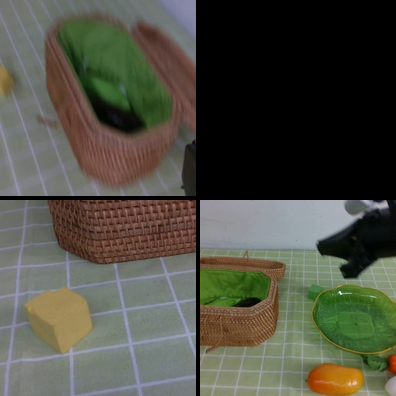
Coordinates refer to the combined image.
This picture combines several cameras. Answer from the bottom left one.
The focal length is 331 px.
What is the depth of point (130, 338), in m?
0.270
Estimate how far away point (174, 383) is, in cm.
23.9
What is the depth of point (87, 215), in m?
0.302
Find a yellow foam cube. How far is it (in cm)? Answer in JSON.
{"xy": [57, 319], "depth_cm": 24.2}
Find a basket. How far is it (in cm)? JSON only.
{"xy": [171, 218], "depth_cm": 31.1}
